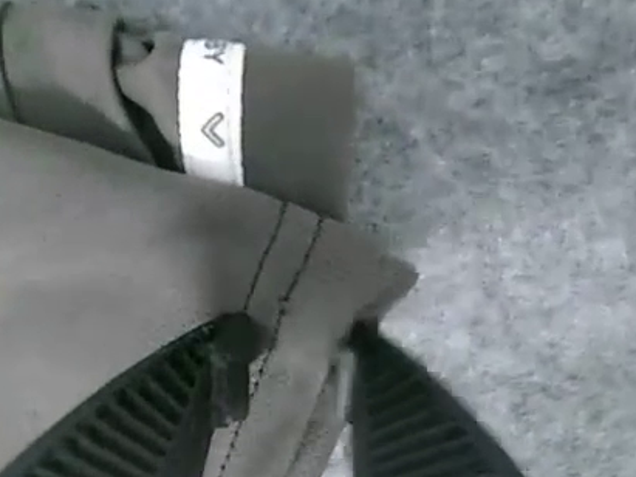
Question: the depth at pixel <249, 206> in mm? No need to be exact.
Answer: 124 millimetres

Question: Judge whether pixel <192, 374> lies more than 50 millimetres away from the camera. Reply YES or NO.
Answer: YES

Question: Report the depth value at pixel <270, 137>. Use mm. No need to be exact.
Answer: 123 millimetres

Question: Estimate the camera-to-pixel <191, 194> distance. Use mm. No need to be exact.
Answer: 122 millimetres

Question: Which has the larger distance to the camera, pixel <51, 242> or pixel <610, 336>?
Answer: pixel <610, 336>

